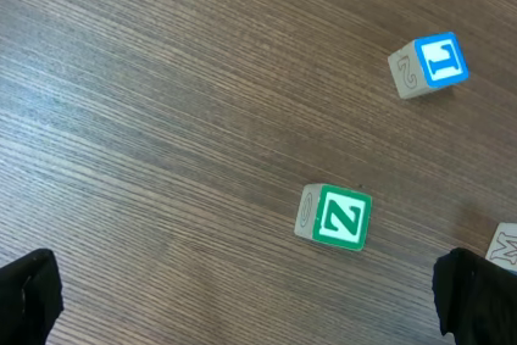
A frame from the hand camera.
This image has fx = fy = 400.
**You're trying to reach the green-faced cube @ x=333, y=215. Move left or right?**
Right

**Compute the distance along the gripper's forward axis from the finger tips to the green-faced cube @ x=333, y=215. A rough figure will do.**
Roughly 4 inches

